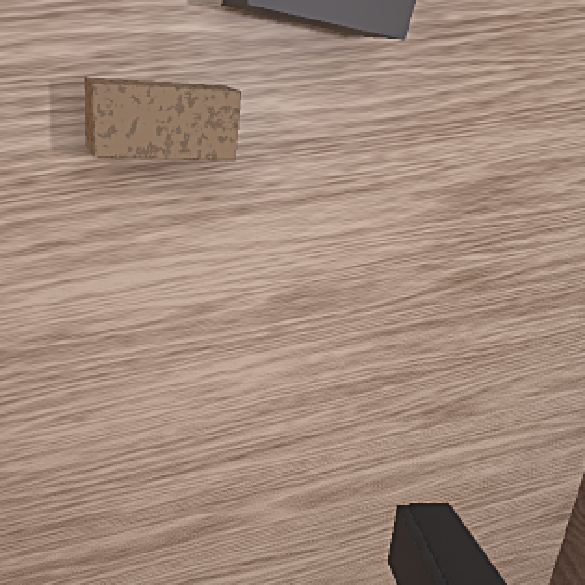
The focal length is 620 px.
Is the box at [160, 119] more in the foreground than the spot at pixel [429, 413]? True or false? True
Report the depth value at the spot at pixel [327, 182]. Tell me briefly. 16.1 inches, roughly.
If you measured from the camera, would the spot at pixel [433, 93] or the spot at pixel [298, 506] be closer? Answer in a sentence. It looks like the spot at pixel [433, 93] is nearer.
From this vantage point, how far off is the spot at pixel [513, 129]? Answer in a sentence. The camera is 17.6 inches from the spot at pixel [513, 129].
Has the spot at pixel [233, 528] got more than 30 inches of space between it and the camera? True or false? False
Depth to the spot at pixel [363, 344], please. Tell me briefly. Close to 18.5 inches.
